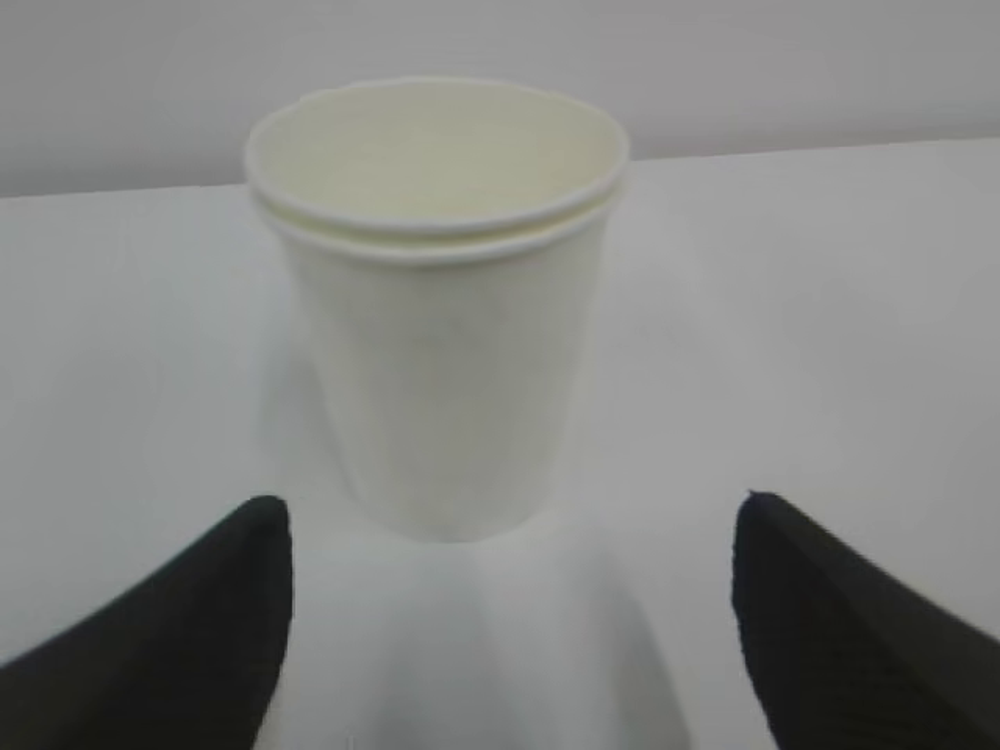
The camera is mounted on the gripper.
the cup @ column 417, row 227 along-axis offset from the jaw tips	0.016 m
lateral correction for the cup @ column 417, row 227	0.015 m left
Image vertical correction to aim the gripper at the cup @ column 417, row 227	up
